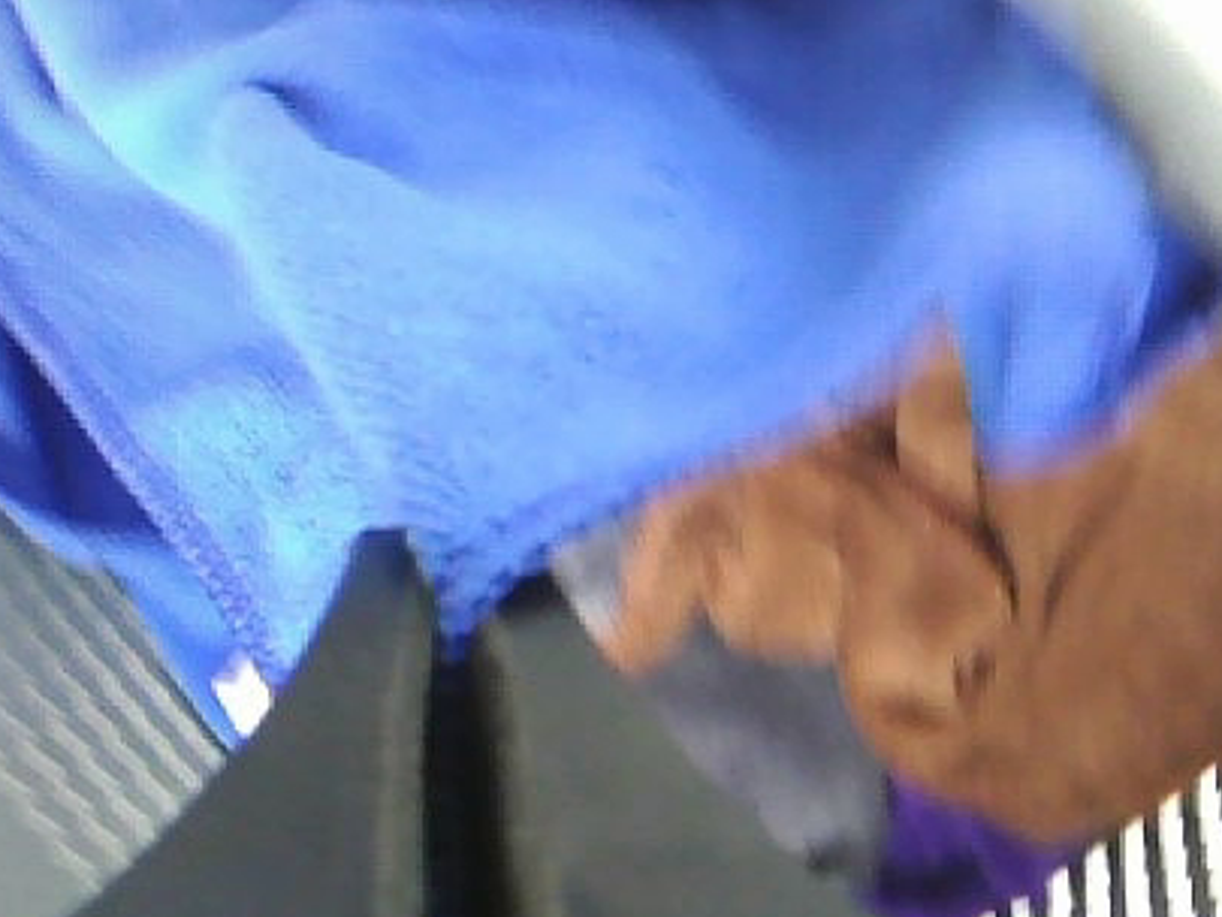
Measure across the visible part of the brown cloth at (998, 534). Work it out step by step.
Physical span ≈ 10.3 cm
Endpoints: (917, 379), (1142, 810)
Span in pixels = √((1142 - 917)² + (810 - 379)²) = 486 px
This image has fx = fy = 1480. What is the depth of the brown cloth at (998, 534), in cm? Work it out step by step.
Distance = focal length · physical span / span in pixels = 1480 · 10.3 / 486 = 31.4 cm
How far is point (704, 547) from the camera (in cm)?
34.5
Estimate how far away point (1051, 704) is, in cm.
32.8
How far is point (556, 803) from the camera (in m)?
0.078
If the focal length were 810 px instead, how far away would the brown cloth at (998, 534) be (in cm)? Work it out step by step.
Distance = focal length · physical span / span in pixels = 810 · 10.3 / 486 = 17.2 cm
